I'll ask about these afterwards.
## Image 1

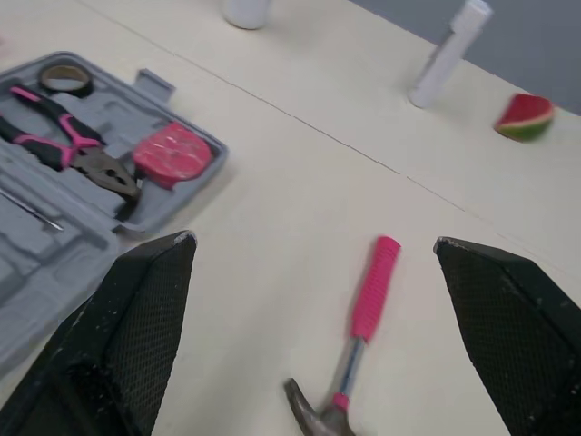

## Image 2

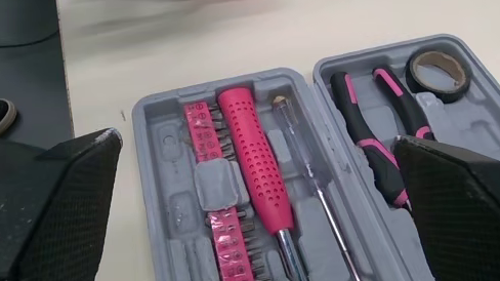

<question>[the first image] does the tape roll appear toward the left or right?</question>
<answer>Left.</answer>
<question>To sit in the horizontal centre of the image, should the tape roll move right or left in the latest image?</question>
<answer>Left.</answer>
